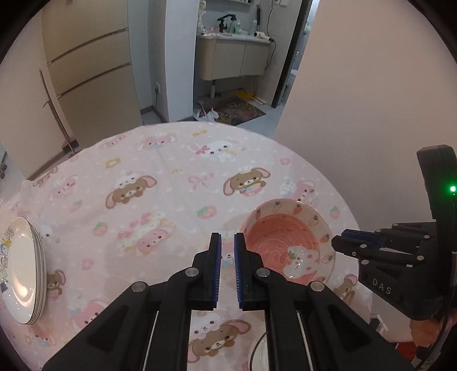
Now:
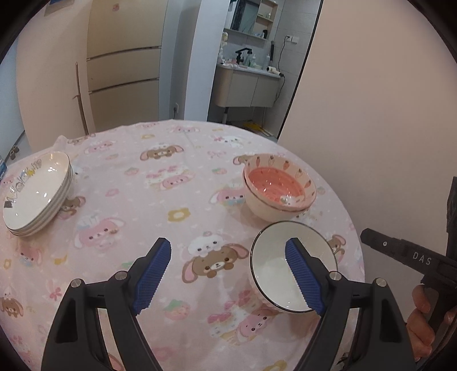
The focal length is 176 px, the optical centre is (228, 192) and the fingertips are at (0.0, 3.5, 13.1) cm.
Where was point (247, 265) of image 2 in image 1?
[249, 339]
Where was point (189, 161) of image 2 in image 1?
[165, 201]
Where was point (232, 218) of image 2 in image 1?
[229, 287]
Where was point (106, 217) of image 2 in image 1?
[92, 299]
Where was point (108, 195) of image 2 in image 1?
[84, 267]
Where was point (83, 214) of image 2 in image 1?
[69, 294]
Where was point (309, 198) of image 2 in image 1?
[325, 262]
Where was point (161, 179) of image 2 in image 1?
[135, 239]
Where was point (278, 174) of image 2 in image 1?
[285, 220]
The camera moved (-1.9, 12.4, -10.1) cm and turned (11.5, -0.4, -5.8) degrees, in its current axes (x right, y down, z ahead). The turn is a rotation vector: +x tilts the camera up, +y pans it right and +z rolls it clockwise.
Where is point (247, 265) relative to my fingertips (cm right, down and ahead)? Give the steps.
In image 1: (249, 339)
Lens distortion: too large to triangulate
Depth by eye ≈ 22.8 cm
Right of the camera ≈ 2.7 cm
Down from the camera ≈ 10.1 cm
From the fingertips = (right, down, depth) - fingertips = (2.7, 10.1, 22.8) - (0.0, 3.5, 13.1) = (2.7, 6.6, 9.7) cm
If I closed now, would that point be between the fingertips? no
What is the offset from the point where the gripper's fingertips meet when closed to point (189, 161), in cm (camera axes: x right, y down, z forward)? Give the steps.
In image 1: (165, 201)
Lens distortion: small
Corrected for the turn = (165, 201) rotated by (-11.5, 0.4, 5.8) degrees = (162, 231)
Disparity in y = 231 - 161 = 70 px
Pixels from centre = 231 - 192 = 39 px
Depth = (focal length × move down - pixels from centre × move ahead) / disparity = (176 × 12.4 - 39 × (-10.1)) / 70 = (2182.4 - (-393.9)) / 70 = 2576.3 / 70 = 36.8 cm
Right of the camera ≈ -8.4 cm
Down from the camera ≈ -6.7 cm
From the fingertips = (right, down, depth) - fingertips = (-8.4, -6.7, 36.8) - (0.0, 3.5, 13.1) = (-8.4, -10.2, 23.7) cm
If I closed now, would that point be between the fingertips? no
